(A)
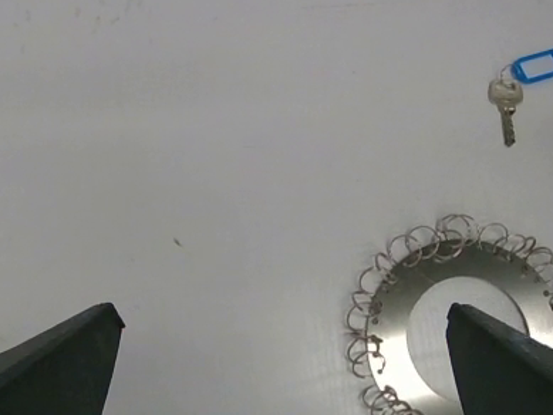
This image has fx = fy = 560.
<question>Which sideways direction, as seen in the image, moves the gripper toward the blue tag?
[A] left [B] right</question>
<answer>B</answer>
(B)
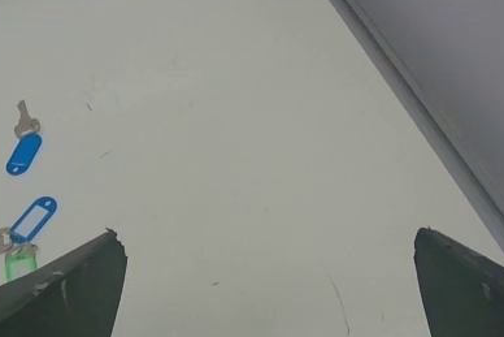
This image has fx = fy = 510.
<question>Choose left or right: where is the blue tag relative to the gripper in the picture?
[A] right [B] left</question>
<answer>B</answer>
